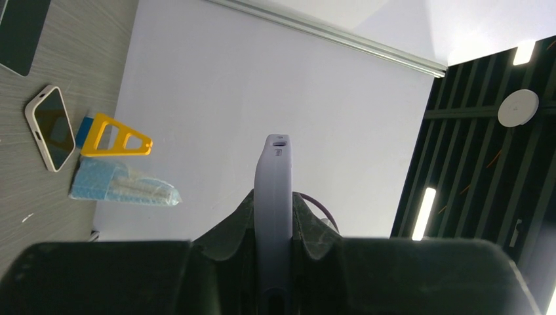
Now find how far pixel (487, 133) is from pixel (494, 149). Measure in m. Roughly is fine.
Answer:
0.12
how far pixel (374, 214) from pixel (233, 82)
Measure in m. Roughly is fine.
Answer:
0.64
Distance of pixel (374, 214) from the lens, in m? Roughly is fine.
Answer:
0.97
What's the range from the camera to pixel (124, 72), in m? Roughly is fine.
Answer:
0.77
